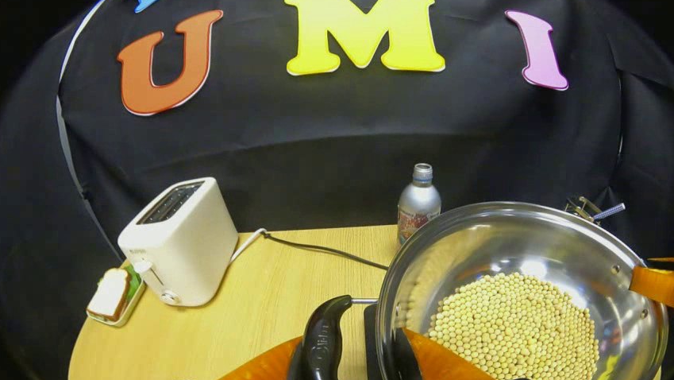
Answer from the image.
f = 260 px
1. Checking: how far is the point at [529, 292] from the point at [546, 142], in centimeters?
Roughly 54.4cm.
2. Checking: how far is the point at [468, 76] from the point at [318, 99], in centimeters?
Roughly 35.1cm.
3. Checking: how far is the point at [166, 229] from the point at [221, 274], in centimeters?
Roughly 15.8cm.
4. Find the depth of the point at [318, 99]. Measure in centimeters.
Looks like 54.1cm.
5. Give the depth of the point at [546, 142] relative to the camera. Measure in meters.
Roughly 0.492m from the viewpoint.
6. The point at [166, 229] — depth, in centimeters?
29.3cm, roughly.
